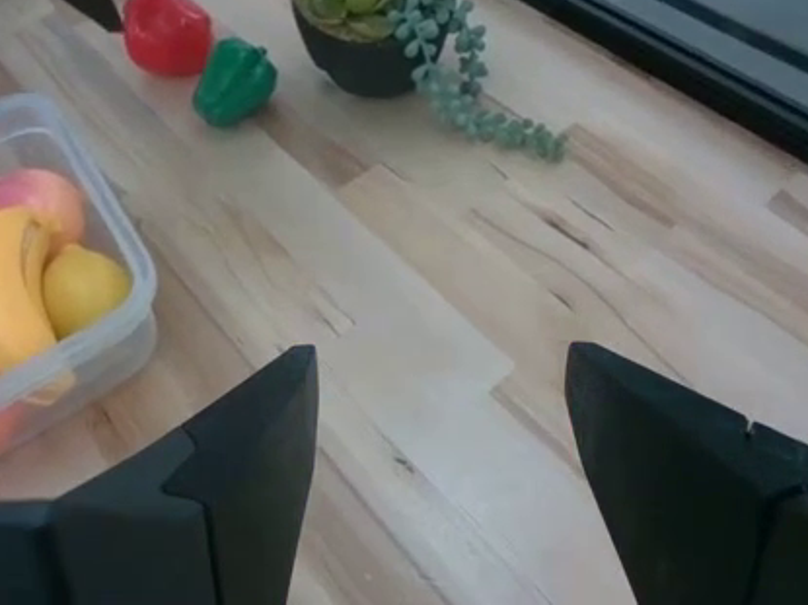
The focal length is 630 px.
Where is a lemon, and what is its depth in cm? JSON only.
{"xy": [84, 277], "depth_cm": 29.6}
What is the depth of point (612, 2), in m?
0.444
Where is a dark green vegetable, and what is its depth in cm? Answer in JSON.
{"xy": [236, 88], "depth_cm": 38.5}
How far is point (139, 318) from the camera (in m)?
0.255
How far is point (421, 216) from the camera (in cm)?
36.3
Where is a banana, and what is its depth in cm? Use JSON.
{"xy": [2, 325], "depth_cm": 26.9}
